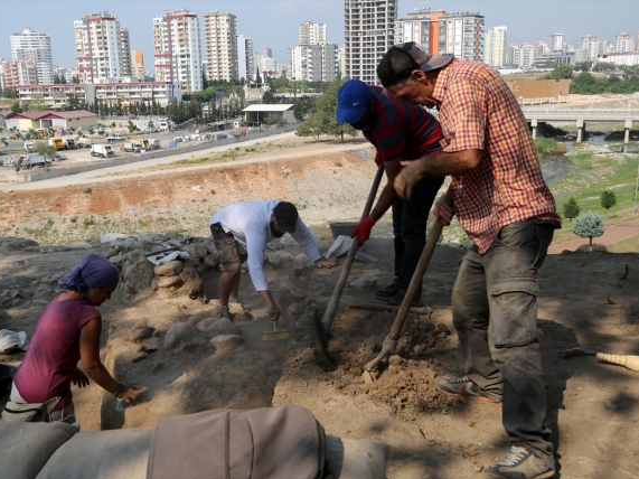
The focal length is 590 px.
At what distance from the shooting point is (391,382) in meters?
3.10

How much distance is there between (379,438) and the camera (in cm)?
264

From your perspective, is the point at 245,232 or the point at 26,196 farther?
the point at 26,196

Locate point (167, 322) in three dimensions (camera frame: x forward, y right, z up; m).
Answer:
(5.19, -1.35, -0.74)

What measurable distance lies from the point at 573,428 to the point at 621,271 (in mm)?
3204

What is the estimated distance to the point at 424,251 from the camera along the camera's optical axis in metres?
2.94

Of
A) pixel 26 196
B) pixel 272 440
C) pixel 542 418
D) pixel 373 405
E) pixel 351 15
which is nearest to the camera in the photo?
pixel 272 440

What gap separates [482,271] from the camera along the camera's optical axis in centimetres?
269

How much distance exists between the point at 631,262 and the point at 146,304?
483 centimetres

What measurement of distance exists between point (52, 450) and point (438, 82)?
2.18 meters

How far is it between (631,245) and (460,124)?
1488 cm

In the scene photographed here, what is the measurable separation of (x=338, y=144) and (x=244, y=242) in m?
36.2

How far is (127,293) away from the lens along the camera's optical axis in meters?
6.28

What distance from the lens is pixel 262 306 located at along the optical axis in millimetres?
5717

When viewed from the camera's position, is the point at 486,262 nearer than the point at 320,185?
Yes

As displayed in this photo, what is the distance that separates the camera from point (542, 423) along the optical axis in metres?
2.40

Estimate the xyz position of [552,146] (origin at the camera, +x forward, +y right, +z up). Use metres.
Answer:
(45.20, 17.61, 7.07)

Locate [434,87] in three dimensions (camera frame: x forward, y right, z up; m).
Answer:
(2.58, 0.50, 0.66)

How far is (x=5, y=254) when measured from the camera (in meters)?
8.71

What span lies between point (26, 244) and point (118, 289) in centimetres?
448

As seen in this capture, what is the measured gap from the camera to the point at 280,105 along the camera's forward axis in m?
62.1

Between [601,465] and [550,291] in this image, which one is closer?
[601,465]

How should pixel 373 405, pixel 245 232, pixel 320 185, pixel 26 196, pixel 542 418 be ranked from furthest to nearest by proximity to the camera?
pixel 320 185
pixel 26 196
pixel 245 232
pixel 373 405
pixel 542 418
